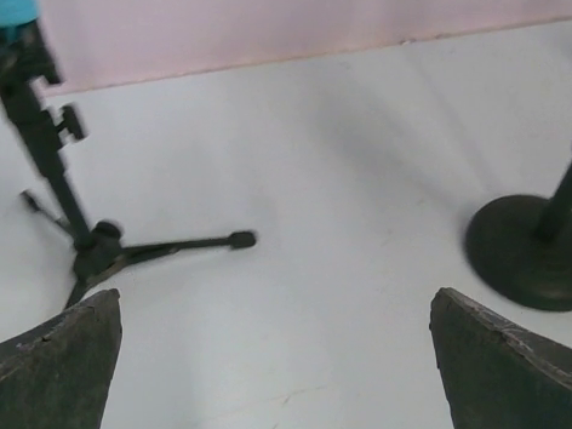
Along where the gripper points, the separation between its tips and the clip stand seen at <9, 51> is 170 millimeters.
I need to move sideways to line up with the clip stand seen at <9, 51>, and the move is 142 millimeters left.
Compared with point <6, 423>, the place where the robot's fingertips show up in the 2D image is higher.
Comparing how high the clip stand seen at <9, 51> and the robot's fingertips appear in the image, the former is higher.
